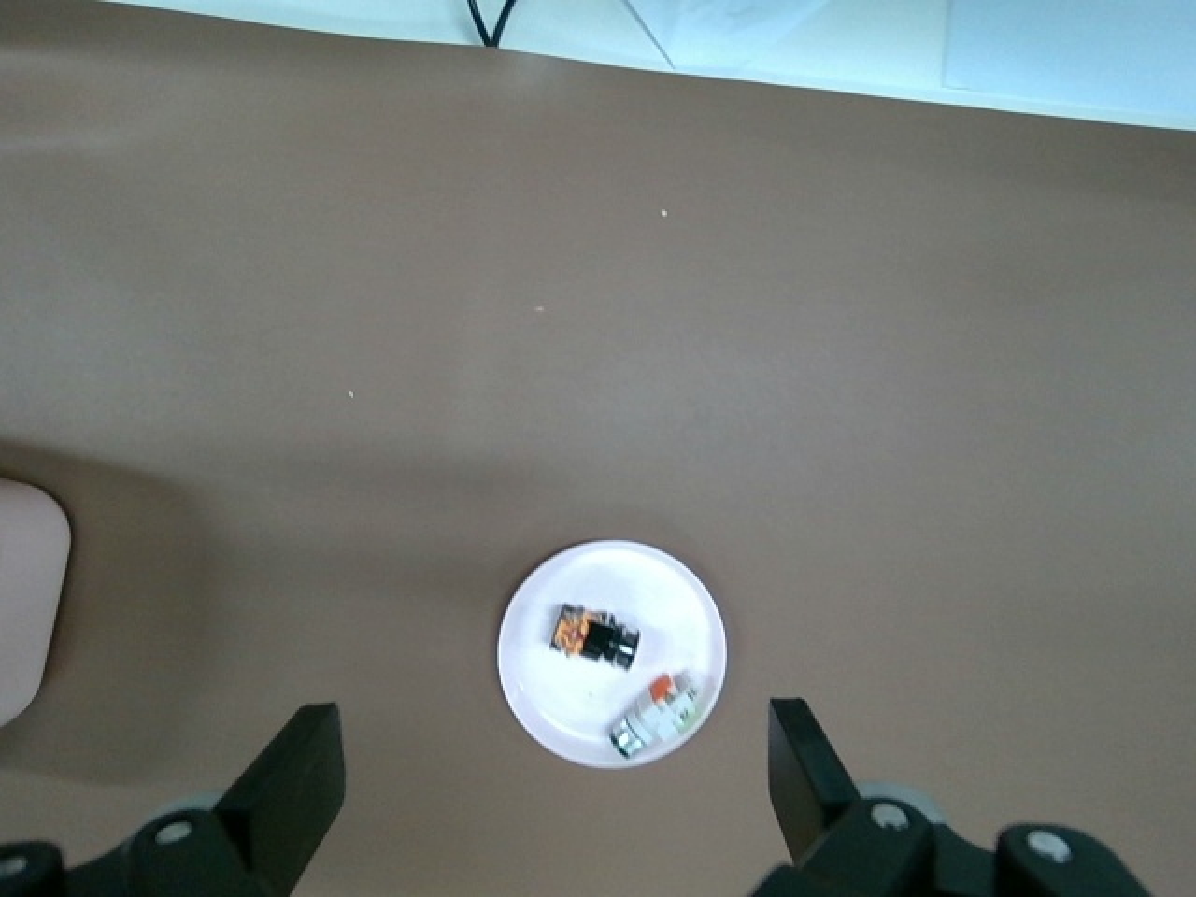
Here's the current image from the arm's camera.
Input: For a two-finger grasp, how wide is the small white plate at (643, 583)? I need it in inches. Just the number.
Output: 7.3
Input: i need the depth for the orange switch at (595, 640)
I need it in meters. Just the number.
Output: 0.569
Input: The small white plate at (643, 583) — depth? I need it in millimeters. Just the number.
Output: 595
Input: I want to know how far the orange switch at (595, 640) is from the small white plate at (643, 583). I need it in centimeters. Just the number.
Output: 6.2
